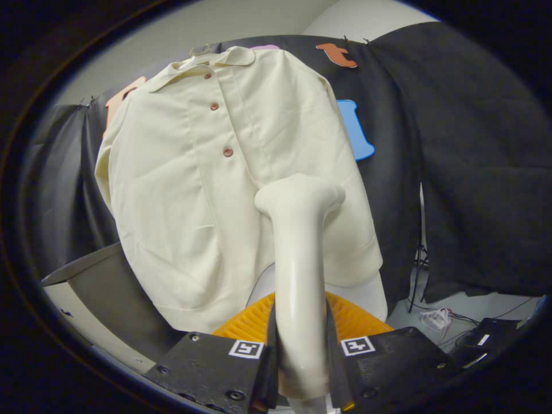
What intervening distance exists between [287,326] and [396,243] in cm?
85.1

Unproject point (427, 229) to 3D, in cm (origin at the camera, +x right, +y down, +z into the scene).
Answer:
(77.8, 12.5, 73.9)

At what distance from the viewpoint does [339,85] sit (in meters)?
0.629

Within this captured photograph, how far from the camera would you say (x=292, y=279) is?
0.378 ft

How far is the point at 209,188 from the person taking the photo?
0.821ft

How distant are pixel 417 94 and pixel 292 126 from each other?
0.793 meters

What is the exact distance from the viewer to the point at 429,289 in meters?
0.863

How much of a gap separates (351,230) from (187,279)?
0.250 meters

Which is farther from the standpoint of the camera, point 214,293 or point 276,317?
point 214,293

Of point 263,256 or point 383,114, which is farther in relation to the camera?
point 383,114

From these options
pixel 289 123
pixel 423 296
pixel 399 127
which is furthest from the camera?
pixel 423 296

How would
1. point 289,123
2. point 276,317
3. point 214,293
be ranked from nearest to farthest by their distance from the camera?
point 276,317 < point 214,293 < point 289,123

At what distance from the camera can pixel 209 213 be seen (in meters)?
0.247

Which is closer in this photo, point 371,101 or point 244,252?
point 244,252

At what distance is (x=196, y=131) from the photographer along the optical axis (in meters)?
0.251

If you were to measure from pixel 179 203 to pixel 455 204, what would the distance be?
1.006 meters

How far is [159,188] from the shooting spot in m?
0.237

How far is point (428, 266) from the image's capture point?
814 millimetres

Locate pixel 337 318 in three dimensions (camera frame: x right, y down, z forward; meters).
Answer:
(0.034, 0.077, 0.090)

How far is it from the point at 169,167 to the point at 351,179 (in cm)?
26.9

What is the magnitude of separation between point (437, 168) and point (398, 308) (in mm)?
1151

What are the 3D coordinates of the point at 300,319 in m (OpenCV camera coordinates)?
(0.012, 0.078, 0.093)

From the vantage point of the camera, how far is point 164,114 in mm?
245
